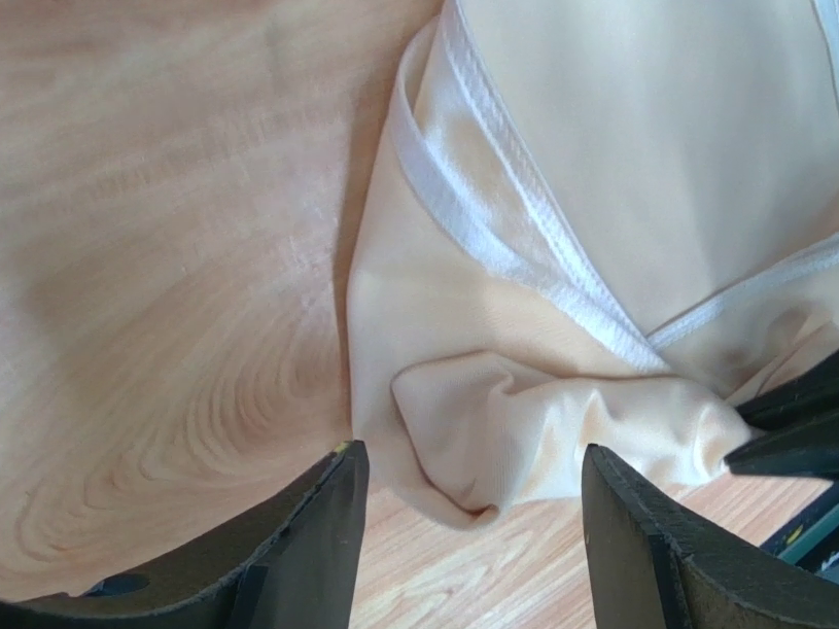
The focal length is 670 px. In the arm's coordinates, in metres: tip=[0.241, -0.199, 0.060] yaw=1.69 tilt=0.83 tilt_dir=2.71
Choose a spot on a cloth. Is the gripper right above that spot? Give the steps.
Cloth: at (635, 207)
Where the gripper would land: (391, 413)
Error right in the image ≈ 0.091 m
Error up in the image ≈ 0.061 m
Image right, in the arm's axes = (cos(yaw), sin(yaw)) = (cos(1.69), sin(1.69)) = (-0.119, 0.993)
Image up, in the arm's axes = (-sin(yaw), cos(yaw)) = (-0.993, -0.119)
Move = error right × image right + error up × image up = 0.091 × (-0.119, 0.993) + 0.061 × (-0.993, -0.119) = (-0.071, 0.083) m
Target = tip + move = (0.241, -0.199) + (-0.071, 0.083) = (0.170, -0.116) m
Length of the move = √((-0.071)² + 0.083²) = 0.109 m
Lined up (within 0.02 m)? 0.109 ≥ 0.02, so no
